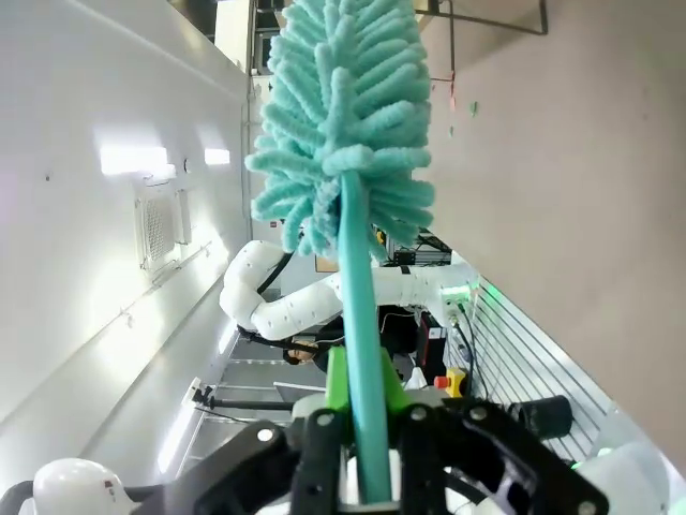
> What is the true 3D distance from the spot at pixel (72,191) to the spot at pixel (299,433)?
It's about 98 inches.
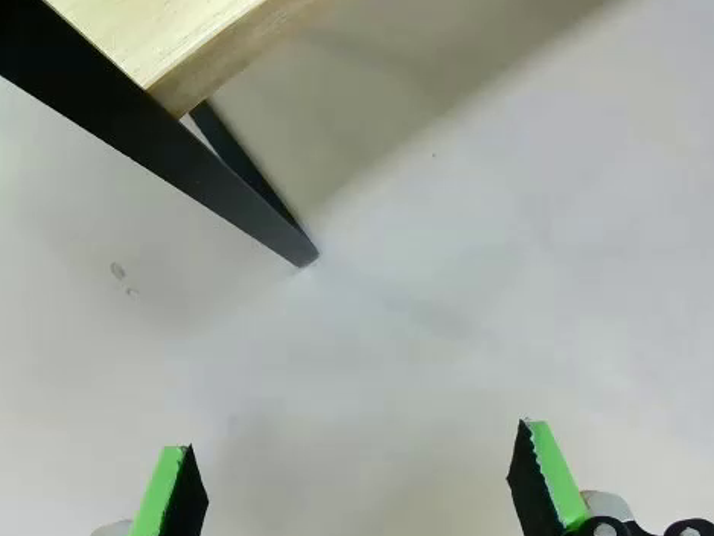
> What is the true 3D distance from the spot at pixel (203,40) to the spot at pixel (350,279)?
It's about 6 inches.
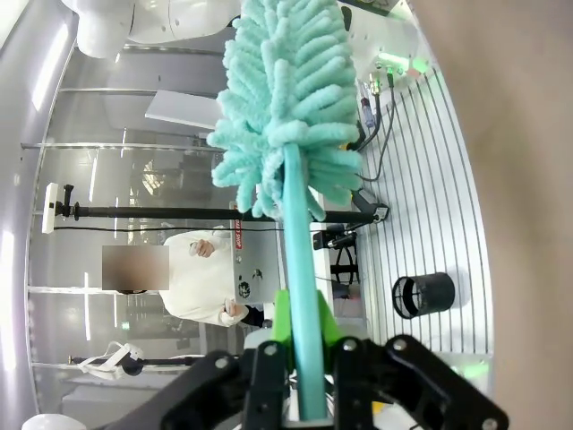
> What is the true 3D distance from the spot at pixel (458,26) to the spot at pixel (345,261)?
It's about 27 inches.
